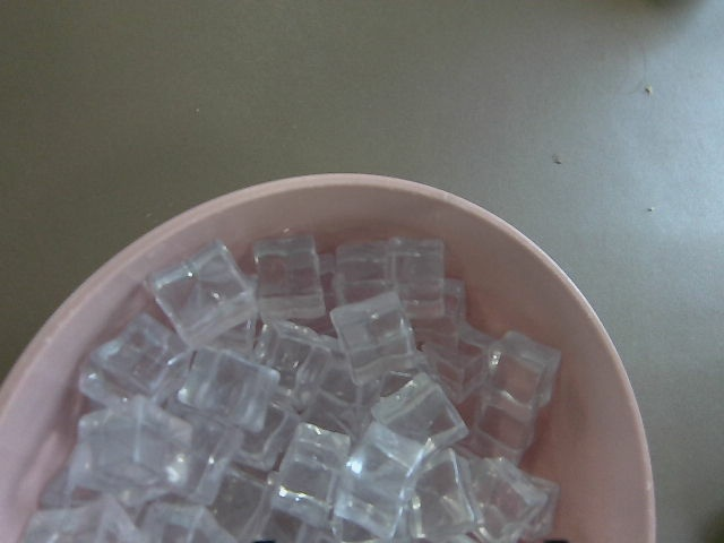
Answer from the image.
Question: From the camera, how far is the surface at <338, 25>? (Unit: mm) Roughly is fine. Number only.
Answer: 272

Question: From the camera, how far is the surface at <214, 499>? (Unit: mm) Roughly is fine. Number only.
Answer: 167

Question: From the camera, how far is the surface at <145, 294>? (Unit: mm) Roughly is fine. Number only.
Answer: 155

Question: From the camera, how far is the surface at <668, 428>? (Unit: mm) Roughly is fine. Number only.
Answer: 316

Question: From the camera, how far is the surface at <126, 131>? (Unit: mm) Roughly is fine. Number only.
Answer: 227

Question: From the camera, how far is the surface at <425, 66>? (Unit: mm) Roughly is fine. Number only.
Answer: 288

